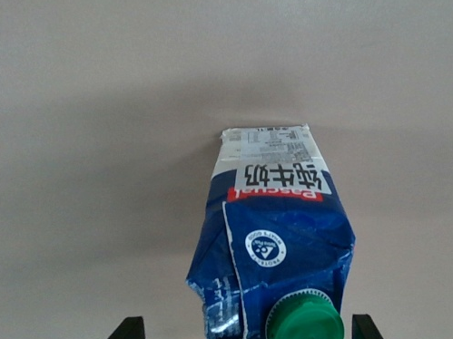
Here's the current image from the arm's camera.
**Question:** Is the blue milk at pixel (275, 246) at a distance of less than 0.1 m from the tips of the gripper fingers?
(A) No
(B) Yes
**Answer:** B

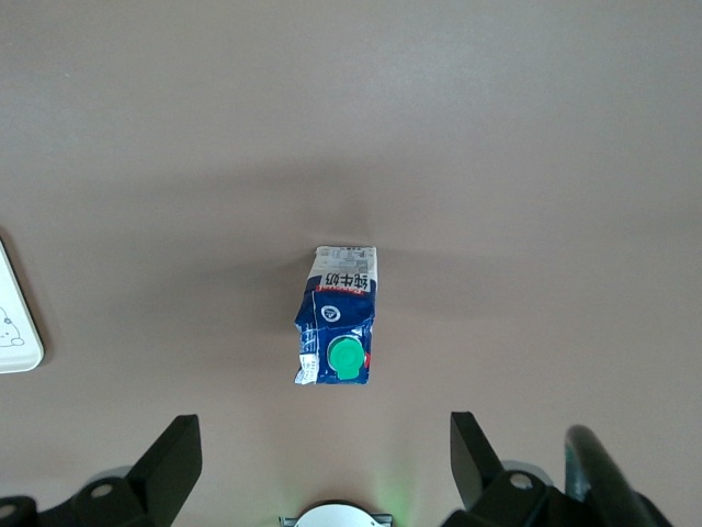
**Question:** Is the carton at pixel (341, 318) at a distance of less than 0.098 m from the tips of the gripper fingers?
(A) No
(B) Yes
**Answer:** A

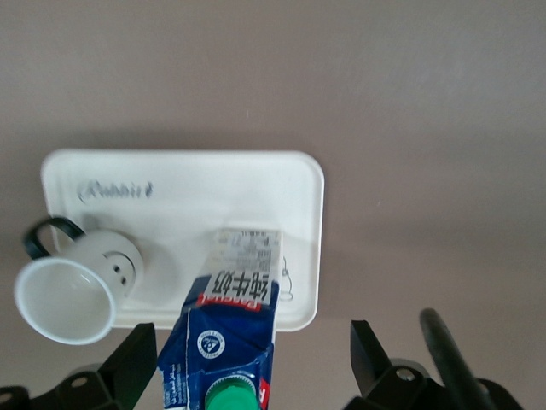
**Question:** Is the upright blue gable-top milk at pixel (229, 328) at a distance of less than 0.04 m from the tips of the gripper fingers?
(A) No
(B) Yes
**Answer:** A

